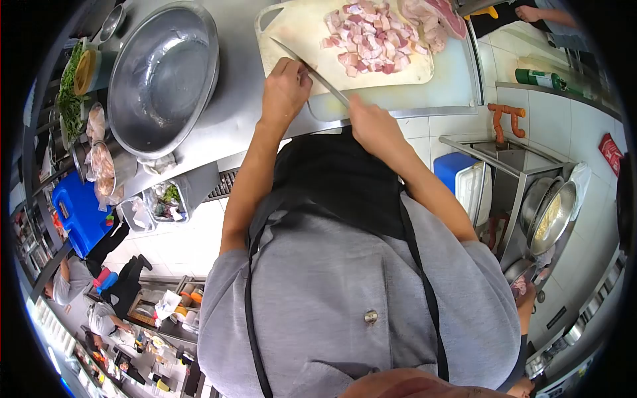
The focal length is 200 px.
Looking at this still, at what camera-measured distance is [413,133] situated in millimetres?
1217

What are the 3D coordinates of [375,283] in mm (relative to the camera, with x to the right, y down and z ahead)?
(45, 67, 160)

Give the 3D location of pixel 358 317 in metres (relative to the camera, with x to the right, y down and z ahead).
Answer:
(0.030, 0.096, 0.152)

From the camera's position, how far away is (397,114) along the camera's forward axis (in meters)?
0.395

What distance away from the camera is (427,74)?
1.066ft

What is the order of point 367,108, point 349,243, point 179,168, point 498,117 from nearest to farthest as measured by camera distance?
point 349,243 → point 367,108 → point 179,168 → point 498,117

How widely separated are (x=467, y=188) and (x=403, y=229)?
114.3cm

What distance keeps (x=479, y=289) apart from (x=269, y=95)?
0.388 m

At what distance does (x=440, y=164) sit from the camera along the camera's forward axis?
1303 mm

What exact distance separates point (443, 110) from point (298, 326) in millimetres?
513

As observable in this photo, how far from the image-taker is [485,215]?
1.078 m

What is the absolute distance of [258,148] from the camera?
31.9cm

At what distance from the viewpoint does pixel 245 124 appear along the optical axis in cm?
40.8

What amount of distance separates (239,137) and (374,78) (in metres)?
0.324

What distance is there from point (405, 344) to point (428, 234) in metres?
0.125

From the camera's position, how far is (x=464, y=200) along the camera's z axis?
3.468ft

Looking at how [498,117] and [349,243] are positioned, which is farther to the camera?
[498,117]

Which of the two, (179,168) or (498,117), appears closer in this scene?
(179,168)

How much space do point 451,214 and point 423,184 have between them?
0.226 feet

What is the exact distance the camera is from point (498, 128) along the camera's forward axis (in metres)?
1.059

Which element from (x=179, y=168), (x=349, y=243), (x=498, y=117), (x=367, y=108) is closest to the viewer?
(x=349, y=243)

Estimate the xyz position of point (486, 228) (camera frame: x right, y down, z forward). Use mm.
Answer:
(1517, 221, 1418)
